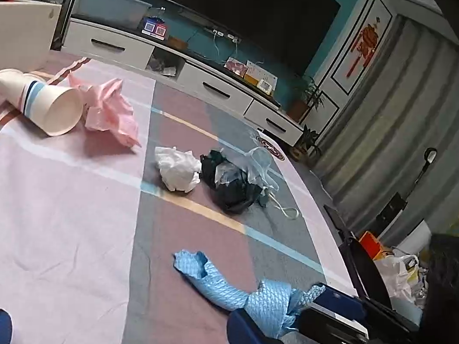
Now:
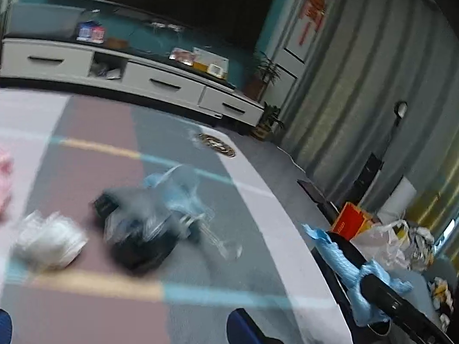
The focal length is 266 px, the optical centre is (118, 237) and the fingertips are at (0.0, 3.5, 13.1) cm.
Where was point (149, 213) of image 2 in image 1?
[248, 168]
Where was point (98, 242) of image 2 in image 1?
[202, 185]
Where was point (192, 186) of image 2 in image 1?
[265, 165]
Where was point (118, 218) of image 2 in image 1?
[225, 168]
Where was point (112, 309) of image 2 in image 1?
[217, 230]
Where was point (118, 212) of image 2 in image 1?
[225, 164]
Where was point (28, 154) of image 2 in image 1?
[138, 114]
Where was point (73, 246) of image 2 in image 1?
[195, 179]
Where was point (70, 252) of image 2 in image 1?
[192, 182]
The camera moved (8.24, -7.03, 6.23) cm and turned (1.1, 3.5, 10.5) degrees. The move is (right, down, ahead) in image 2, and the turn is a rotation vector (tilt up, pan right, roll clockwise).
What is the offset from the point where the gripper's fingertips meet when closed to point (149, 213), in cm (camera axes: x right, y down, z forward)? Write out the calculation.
Match in image 1: (248, 168)
Lens distortion: too large to triangulate
Depth: about 19.0 cm
Right of the camera = (x - centre x) * depth / focal length = (149 - 118) * 19.0 / 266 = 2.2 cm
Down from the camera = (y - centre y) * depth / focal length = (213 - 237) * 19.0 / 266 = -1.7 cm
Offset = (right, down, depth) - fingertips = (2.2, -1.7, 19.0) - (0.0, 3.5, 13.1) = (2.2, -5.2, 5.9) cm
Is that point where the fingertips would close? no
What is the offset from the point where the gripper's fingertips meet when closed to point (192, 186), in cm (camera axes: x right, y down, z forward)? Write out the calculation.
Match in image 1: (265, 165)
Lens distortion: too large to triangulate
Depth: about 25.0 cm
Right of the camera: about 7.2 cm
Down from the camera: about -4.9 cm
Offset = (right, down, depth) - fingertips = (7.2, -4.9, 25.0) - (0.0, 3.5, 13.1) = (7.2, -8.4, 11.9) cm
Is that point where the fingertips would close? no
